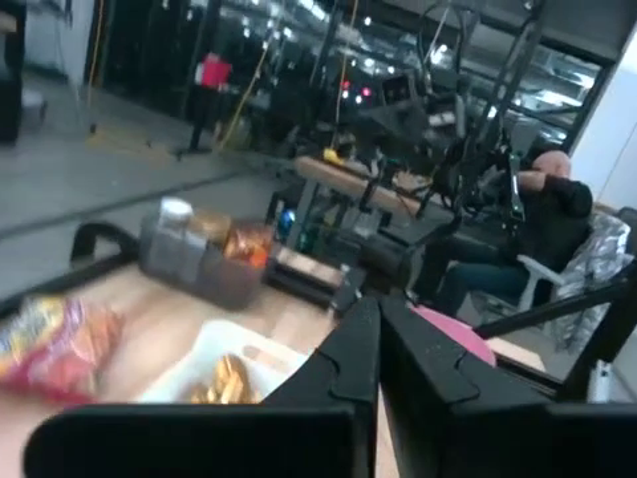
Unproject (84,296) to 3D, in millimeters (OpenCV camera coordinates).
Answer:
(-303, 75, 571)

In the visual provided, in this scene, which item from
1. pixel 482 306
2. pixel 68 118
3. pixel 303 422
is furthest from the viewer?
pixel 68 118

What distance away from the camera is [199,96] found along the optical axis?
5.200 m

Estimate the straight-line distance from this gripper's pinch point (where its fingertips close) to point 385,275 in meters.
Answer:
0.619

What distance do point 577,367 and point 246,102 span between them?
16.271 ft

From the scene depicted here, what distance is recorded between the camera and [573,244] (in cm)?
201.8

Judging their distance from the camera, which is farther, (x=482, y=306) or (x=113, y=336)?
(x=482, y=306)

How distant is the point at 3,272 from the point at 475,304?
93.09 inches

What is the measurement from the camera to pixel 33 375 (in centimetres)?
39.0

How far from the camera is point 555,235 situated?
203.2 centimetres

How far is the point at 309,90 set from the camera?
4917mm

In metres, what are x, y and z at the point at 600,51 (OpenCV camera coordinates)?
(2.893, -1.928, 4.222)

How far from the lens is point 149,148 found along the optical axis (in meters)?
4.812

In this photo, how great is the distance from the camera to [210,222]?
63.3 centimetres

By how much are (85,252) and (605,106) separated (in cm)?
487.6

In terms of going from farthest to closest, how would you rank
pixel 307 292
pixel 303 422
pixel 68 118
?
pixel 68 118, pixel 307 292, pixel 303 422

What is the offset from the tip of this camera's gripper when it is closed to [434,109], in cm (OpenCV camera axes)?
(12.8, -18.1, 41.8)

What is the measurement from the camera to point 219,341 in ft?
1.531

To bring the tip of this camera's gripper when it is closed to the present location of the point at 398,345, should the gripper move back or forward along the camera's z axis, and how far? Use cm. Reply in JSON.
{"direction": "back", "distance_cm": 2.9}

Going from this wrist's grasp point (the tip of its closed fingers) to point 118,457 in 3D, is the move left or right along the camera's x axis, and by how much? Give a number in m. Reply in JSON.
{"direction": "left", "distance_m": 0.033}

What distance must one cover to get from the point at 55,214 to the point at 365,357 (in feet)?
10.120

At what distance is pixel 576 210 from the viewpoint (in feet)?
6.487

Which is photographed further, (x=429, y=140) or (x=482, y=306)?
(x=482, y=306)

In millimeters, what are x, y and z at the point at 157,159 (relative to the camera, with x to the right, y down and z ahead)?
(-1642, -806, 4486)

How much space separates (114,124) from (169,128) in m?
0.637

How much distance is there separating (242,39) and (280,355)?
5.168 metres

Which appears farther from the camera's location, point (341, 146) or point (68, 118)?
point (68, 118)
